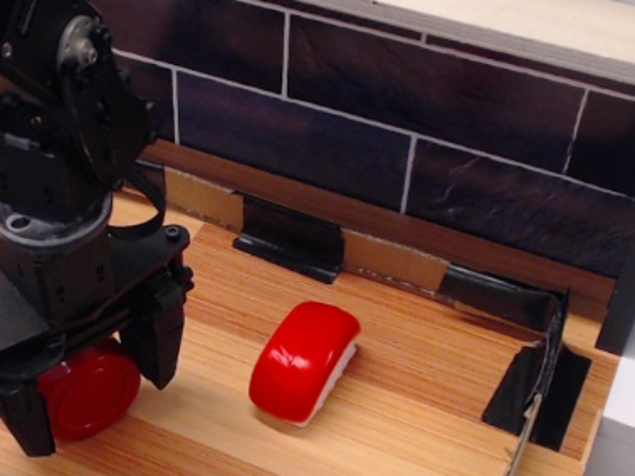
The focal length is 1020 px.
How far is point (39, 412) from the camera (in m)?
0.373
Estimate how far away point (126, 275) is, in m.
0.372
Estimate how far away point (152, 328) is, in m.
0.392
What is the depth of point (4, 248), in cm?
35.6
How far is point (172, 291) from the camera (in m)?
0.386
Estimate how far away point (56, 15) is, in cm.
27.0
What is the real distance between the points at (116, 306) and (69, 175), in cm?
8.7
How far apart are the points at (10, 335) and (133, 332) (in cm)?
6.9
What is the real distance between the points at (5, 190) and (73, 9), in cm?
6.9
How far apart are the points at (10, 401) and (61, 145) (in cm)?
10.3
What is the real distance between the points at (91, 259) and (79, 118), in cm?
6.9
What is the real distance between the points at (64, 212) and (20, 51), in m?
0.068
